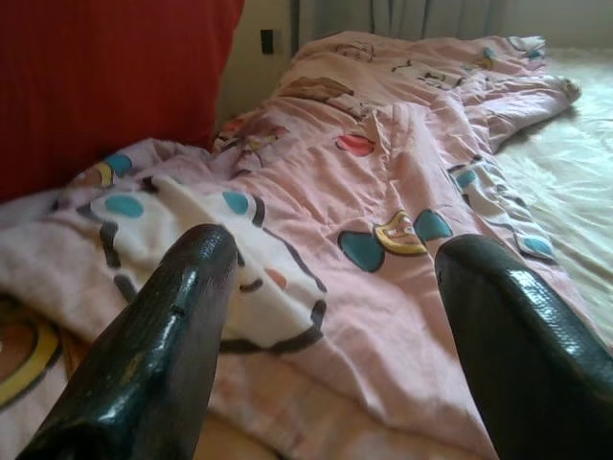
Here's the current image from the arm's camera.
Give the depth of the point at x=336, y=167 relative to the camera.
501 millimeters

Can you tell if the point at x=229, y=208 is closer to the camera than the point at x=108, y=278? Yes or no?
no

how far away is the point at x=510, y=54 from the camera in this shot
1064 millimeters

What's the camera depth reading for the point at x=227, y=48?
620 millimeters

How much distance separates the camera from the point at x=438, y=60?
1057 millimeters

